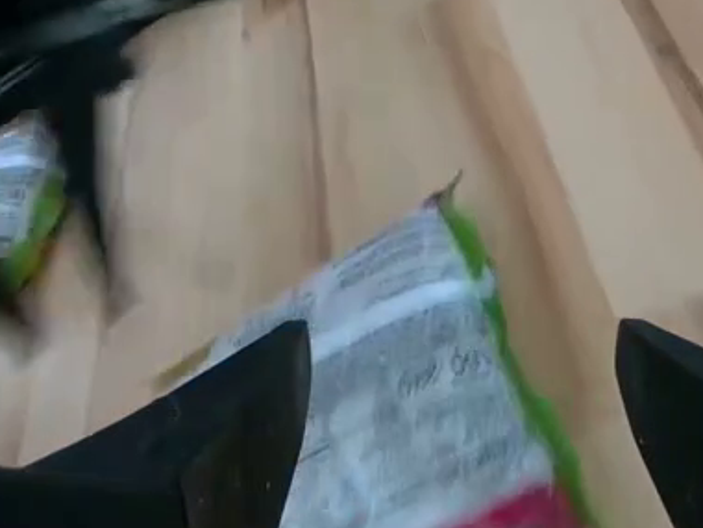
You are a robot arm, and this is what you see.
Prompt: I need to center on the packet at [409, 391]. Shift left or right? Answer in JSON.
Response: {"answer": "left"}

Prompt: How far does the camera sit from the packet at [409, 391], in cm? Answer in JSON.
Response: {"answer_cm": 16.7}

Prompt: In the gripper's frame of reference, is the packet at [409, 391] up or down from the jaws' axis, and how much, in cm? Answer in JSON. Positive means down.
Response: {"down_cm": 4.3}

